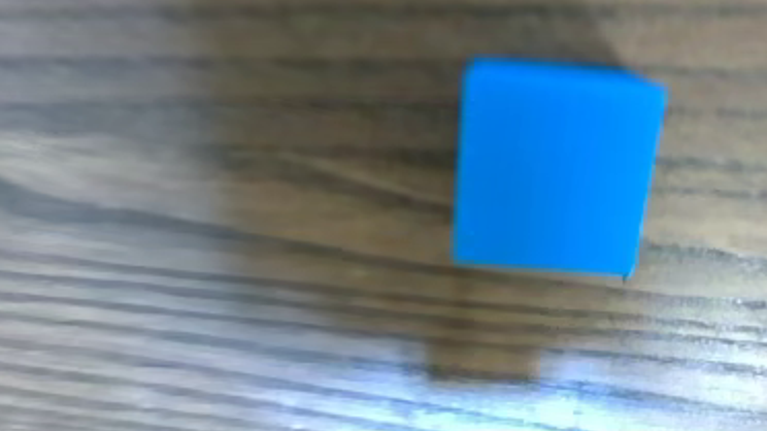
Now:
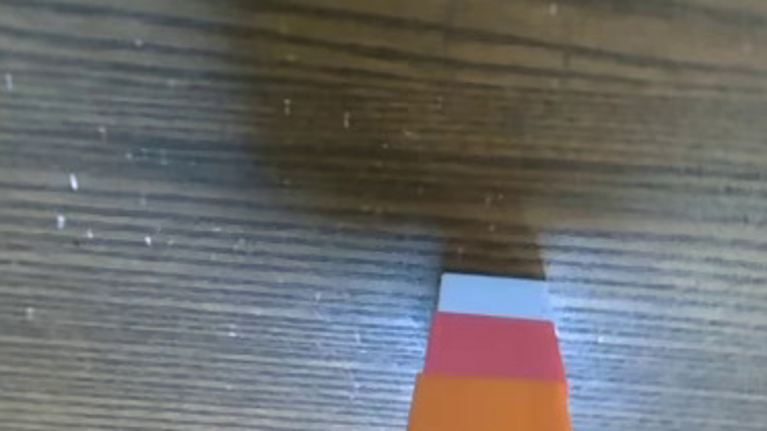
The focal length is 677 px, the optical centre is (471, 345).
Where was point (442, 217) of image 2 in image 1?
out of view
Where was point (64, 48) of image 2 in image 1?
[73, 407]
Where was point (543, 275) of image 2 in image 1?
out of view
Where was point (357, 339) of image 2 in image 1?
out of view
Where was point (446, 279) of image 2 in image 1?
out of view
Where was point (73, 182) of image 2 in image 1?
out of view
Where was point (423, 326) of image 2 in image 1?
out of view
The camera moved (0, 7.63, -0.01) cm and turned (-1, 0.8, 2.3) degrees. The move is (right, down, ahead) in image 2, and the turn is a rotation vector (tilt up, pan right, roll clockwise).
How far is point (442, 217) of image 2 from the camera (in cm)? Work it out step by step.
In image 1: out of view, so can't triangulate
Depth by eye ≈ 15.7 cm
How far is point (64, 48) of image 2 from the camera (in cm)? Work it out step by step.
In image 1: (73, 407)
Lens distortion: small
Corrected for the turn = (73, 407) rotated by (1, -0.8, -2.3) degrees = (63, 412)
Disparity in y = 412 − 48 = 364 px
Pixels from centre = 412 − 345 = 67 px
Depth = (focal length × move down − pixels from centre × move ahead) / disparity = (677 × 7.63 − 67 × (-0.01)) / 364 = (5165.51 − (-0.67)) / 364 = 5166.18 / 364 = 14.2 cm
